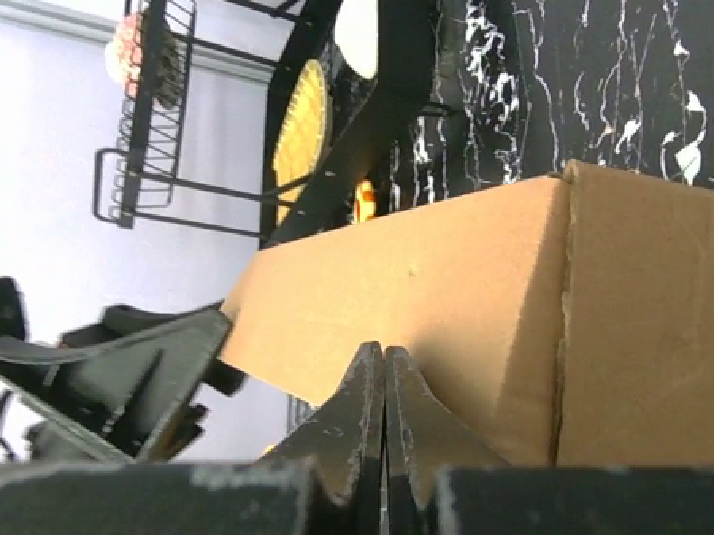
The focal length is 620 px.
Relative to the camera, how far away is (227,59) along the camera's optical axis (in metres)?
0.95

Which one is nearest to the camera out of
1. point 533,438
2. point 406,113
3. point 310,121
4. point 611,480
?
point 611,480

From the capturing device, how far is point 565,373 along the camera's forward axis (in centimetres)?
11.3

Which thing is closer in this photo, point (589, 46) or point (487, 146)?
point (589, 46)

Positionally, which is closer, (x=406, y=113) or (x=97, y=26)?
(x=406, y=113)

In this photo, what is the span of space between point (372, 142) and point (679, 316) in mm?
479

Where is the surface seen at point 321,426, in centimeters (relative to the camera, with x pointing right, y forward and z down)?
(-0.5, 9.5, 2.4)

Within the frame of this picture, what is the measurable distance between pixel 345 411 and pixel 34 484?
0.226ft

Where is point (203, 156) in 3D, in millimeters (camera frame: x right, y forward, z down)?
(-228, 949, -166)

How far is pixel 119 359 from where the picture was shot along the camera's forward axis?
306 mm

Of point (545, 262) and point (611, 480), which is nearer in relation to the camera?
point (611, 480)

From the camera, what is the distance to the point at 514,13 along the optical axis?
1.526ft

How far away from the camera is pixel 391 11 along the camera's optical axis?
0.53 m

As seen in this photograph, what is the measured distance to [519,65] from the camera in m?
0.45

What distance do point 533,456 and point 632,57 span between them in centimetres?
30.7

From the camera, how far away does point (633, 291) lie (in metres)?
0.12

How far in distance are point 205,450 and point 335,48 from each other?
1.840 ft

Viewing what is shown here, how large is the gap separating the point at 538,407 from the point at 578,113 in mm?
315

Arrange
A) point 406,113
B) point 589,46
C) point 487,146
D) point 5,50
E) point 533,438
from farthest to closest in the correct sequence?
point 5,50 > point 406,113 > point 487,146 > point 589,46 > point 533,438

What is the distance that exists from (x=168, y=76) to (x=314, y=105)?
0.565ft

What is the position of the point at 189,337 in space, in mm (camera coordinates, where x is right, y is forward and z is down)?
(-80, 304, 34)

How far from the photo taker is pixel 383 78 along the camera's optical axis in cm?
50.4

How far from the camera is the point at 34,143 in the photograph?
34.09 inches
